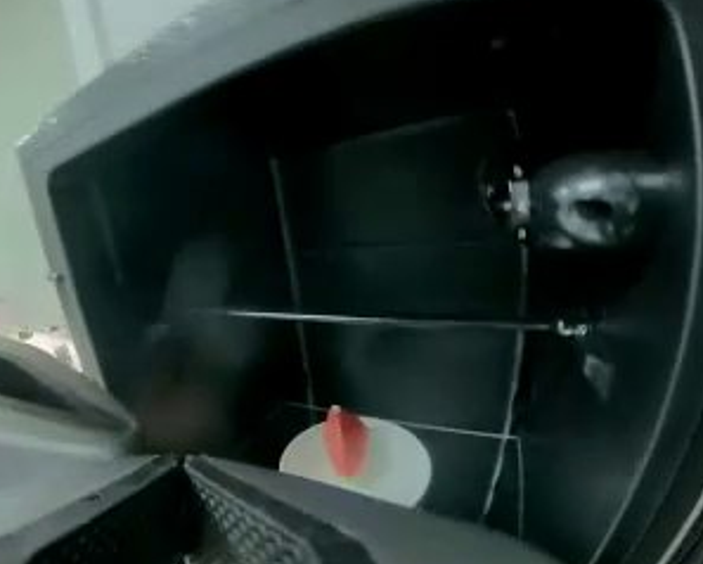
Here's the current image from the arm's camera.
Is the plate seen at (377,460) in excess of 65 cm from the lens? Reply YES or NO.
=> NO
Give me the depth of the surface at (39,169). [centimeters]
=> around 17.4 cm
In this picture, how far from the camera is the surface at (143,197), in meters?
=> around 0.253 m
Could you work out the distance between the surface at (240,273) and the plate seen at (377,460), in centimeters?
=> around 25.1 cm
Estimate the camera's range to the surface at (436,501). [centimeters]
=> around 51.7 cm
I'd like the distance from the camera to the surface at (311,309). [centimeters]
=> around 50.1 cm
